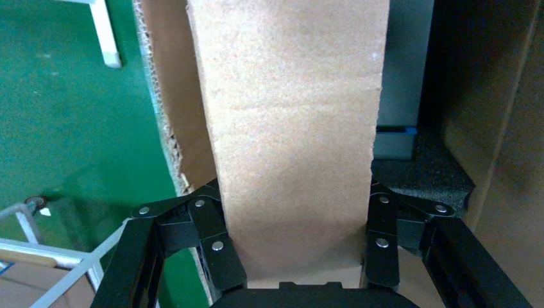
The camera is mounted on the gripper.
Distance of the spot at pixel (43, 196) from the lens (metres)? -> 1.108
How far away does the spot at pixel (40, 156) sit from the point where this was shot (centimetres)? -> 99.7
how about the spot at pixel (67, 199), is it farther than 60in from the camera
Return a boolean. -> False
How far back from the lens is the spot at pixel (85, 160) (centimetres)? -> 95.4
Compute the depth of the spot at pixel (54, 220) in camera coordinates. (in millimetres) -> 1172
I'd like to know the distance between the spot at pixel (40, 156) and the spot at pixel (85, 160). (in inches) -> 7.9
